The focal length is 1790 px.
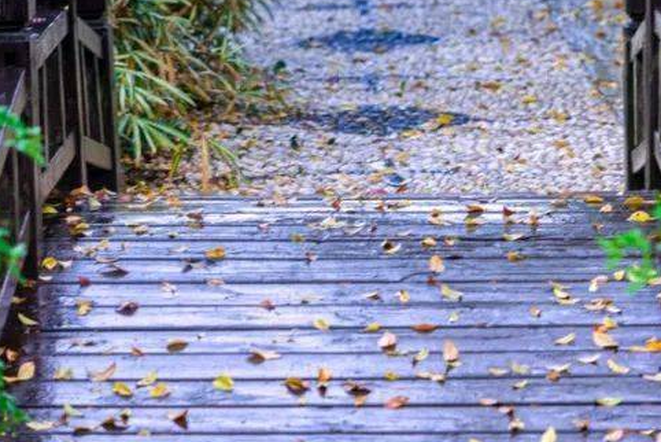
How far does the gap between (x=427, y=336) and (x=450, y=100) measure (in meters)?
4.80

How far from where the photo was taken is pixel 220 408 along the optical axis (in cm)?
493

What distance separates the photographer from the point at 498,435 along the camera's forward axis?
4731 millimetres

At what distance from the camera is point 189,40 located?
32.0ft

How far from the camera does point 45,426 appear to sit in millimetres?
4811

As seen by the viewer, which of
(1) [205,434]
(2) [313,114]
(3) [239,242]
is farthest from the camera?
(2) [313,114]

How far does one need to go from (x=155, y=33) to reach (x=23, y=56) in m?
3.68

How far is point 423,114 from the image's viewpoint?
9714mm

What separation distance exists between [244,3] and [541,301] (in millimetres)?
4752

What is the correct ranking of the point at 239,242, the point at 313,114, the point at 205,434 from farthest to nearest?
the point at 313,114
the point at 239,242
the point at 205,434

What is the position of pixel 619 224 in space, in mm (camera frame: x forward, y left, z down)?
(6273, -1011, 12)

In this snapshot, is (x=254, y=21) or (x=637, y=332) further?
(x=254, y=21)

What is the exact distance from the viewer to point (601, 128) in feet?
30.4

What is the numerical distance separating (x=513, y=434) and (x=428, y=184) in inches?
140

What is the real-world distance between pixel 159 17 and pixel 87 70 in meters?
2.06

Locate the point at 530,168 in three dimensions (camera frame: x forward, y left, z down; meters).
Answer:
(8.48, -0.94, -0.25)

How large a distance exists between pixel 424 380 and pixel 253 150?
158 inches

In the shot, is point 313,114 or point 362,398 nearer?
point 362,398

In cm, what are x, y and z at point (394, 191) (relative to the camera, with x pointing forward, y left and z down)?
(757, -27, -12)

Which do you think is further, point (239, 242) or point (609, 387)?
point (239, 242)

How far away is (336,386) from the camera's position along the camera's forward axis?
5061 mm

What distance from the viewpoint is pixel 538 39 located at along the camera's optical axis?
452 inches

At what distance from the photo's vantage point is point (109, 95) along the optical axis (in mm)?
7342
